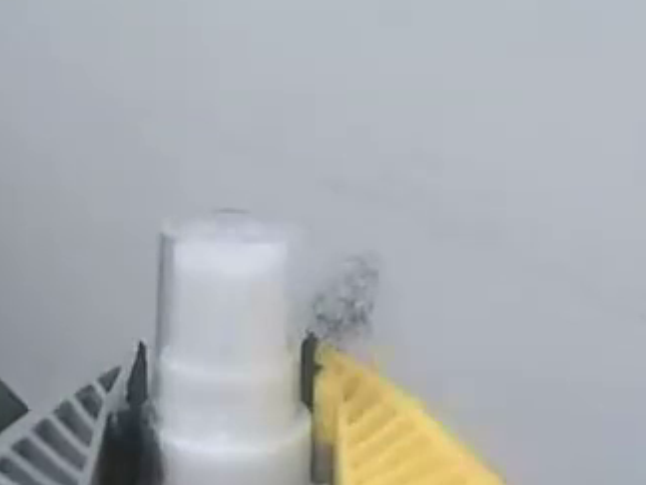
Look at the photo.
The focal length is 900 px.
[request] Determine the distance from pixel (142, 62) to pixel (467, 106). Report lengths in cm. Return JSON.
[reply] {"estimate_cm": 30.6}
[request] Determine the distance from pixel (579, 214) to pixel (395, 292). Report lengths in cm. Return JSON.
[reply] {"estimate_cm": 13.3}
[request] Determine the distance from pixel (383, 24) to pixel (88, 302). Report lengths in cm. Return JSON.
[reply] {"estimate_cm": 39.5}
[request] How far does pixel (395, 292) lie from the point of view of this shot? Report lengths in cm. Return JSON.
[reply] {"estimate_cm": 58.1}
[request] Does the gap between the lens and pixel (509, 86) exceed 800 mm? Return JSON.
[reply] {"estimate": false}
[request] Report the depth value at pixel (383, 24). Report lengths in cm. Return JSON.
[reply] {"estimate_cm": 56.7}
